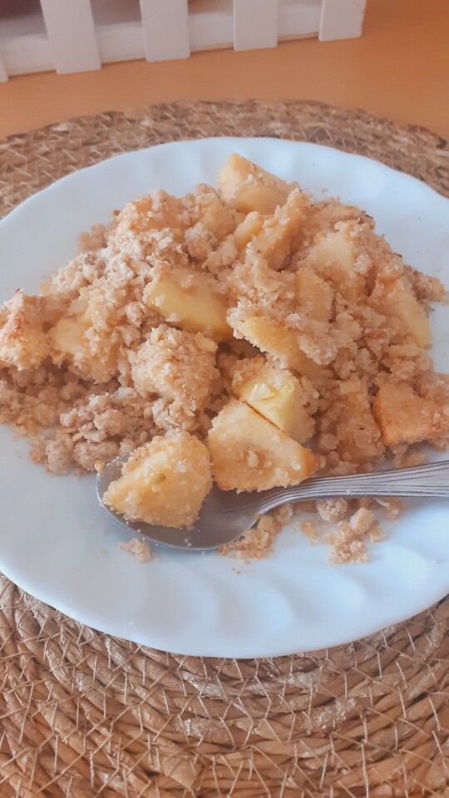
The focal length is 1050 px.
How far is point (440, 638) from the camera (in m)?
0.309
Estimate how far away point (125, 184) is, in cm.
37.3
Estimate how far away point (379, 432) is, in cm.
30.5
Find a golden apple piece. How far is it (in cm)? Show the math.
Pixel: (163, 482)
Opposite edges: (117, 512), (208, 453)
Apparent size = sqrt((208 - 117)^2 + (512 - 453)^2) = 108 px
True size ≈ 3.0 cm
Distance from the camera = focal length * true size / apparent size = 1050 * 3.0 / 108 = 29.2 cm
